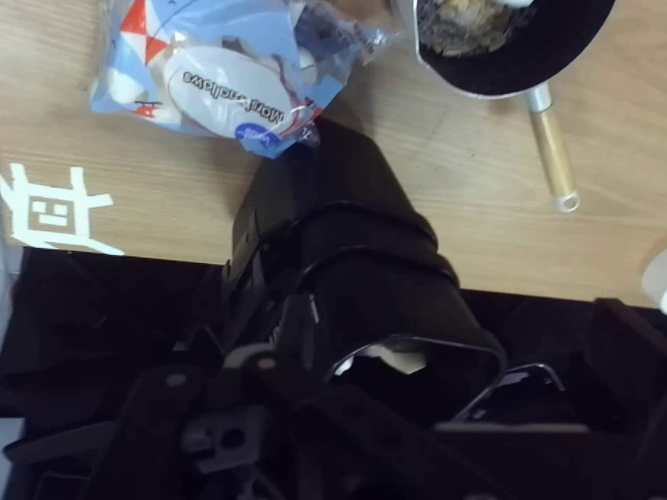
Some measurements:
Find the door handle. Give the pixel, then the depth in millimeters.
This photo doesn't show any door handle.
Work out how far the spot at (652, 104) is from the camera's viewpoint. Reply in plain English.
The spot at (652, 104) sits about 552 millimeters away.
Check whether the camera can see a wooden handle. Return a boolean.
True
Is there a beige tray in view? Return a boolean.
False
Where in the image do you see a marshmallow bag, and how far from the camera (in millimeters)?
(219, 77), 373 millimeters
